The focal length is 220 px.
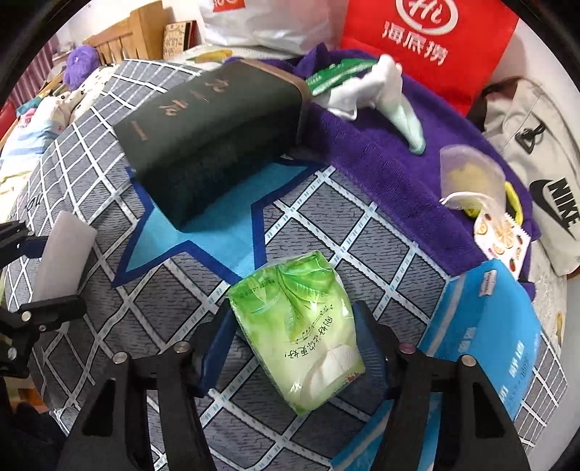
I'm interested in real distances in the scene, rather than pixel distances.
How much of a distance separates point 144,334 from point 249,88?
0.16 metres

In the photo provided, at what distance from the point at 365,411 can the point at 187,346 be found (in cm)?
11.0

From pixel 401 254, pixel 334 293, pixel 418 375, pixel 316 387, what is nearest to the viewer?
pixel 418 375

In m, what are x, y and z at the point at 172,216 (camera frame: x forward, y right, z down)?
(0.120, -0.074, -0.018)

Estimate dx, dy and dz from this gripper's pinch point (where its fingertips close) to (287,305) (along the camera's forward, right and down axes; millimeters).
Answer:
(-25, -4, -8)

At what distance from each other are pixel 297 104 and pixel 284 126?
0.059 ft

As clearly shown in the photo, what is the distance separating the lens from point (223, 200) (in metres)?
0.14

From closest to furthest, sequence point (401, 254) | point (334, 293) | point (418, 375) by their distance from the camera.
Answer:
1. point (418, 375)
2. point (334, 293)
3. point (401, 254)

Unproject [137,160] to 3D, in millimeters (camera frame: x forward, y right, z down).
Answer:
(83, -76, -42)

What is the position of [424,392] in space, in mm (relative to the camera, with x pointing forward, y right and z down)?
(50, 40, 46)

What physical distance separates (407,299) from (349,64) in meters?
0.25

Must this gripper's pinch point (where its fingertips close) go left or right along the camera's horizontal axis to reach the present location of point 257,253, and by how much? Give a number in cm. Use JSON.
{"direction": "left", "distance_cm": 2.3}

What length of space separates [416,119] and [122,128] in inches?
10.13

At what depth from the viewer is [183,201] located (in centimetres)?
11.9

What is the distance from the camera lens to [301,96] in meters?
0.12

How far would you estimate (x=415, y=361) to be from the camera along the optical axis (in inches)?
2.56

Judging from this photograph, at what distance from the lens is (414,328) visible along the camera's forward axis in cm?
12.7

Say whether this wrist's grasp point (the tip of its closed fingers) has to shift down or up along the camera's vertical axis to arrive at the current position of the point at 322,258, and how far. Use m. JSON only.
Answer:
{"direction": "up", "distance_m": 0.030}

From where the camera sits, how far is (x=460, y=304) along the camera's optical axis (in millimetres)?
107

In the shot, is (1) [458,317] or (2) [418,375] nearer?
(2) [418,375]

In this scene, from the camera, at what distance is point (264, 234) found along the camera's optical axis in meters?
0.14

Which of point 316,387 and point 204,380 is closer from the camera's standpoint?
point 204,380

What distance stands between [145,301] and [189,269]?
0.04 metres

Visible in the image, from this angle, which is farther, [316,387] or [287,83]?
[287,83]

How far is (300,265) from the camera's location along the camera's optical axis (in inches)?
4.54

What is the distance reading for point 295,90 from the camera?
116 millimetres

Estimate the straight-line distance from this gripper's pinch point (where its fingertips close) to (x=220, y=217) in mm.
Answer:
75
